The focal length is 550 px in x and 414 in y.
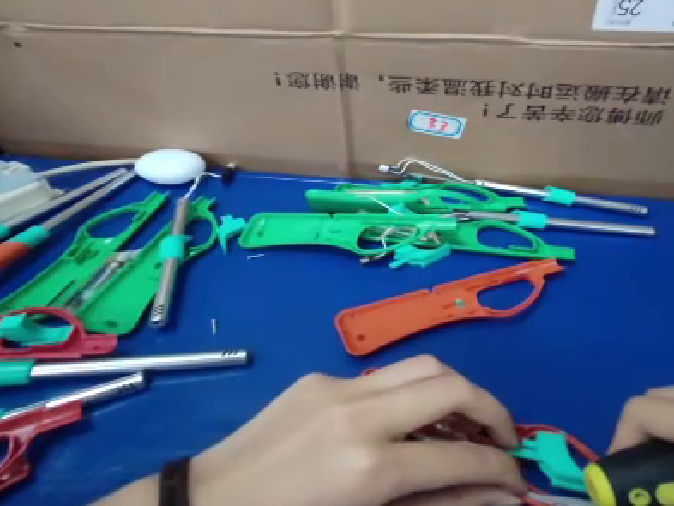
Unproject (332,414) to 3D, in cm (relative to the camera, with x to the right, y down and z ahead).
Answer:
(0.1, 7.5, 23.8)

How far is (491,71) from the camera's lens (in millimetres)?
348

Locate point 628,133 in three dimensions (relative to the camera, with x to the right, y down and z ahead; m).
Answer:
(0.218, -0.112, 0.374)

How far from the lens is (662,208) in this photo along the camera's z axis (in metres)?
0.42

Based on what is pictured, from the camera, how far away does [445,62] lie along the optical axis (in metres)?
0.35

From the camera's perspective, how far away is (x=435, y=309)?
350 millimetres

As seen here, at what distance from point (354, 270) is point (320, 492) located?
0.596ft

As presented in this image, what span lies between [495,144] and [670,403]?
0.864ft

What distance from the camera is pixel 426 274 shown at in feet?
1.23

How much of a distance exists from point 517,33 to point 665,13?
0.298ft

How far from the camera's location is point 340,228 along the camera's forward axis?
402 millimetres

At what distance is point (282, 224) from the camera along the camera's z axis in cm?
41.7

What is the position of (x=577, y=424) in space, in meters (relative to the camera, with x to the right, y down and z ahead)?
(0.114, 0.101, 0.287)

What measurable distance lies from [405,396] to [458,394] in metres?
0.02

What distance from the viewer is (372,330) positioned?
0.34m

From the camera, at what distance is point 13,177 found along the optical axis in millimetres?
463

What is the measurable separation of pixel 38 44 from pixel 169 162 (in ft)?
0.52
